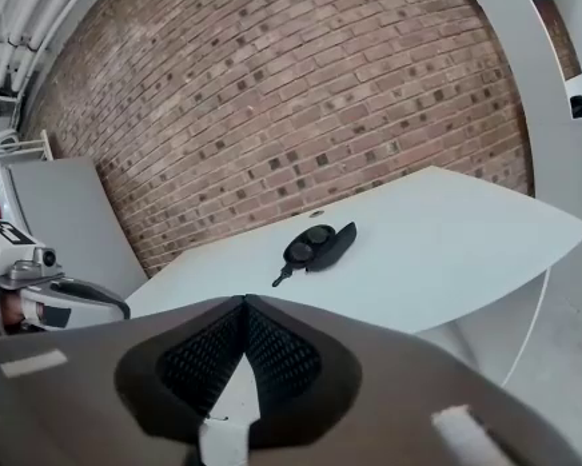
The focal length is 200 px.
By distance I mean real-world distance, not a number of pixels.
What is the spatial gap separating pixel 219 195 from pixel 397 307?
0.794 m

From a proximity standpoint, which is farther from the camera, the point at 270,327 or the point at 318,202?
the point at 318,202

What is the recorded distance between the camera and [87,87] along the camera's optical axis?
2.077 ft

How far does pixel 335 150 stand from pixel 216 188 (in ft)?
1.754

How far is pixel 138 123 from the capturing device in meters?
0.734

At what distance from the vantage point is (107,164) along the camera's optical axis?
844mm

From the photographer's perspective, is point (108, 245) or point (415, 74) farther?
point (108, 245)

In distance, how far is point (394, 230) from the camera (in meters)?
0.453

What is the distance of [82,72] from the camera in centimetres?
58.5

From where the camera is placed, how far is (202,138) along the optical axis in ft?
2.469

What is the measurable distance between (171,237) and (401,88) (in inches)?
50.21

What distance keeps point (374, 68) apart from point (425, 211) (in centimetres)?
56.3

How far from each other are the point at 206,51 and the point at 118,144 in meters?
0.717

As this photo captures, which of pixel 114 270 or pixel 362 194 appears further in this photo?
pixel 114 270

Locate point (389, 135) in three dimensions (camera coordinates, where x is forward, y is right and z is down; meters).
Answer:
(0.695, 0.387, -0.353)

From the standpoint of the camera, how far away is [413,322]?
9.69 inches

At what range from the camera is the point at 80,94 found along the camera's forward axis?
649 mm

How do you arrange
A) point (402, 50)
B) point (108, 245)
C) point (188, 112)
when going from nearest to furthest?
point (402, 50)
point (188, 112)
point (108, 245)

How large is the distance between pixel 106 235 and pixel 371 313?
4.059ft

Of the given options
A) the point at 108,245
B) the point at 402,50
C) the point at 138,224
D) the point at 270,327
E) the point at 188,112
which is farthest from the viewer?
the point at 138,224

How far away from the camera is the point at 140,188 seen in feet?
2.904

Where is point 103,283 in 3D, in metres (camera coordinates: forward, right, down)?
(0.770, -0.942, 0.309)

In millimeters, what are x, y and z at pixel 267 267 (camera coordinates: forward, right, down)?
(536, -60, 93)
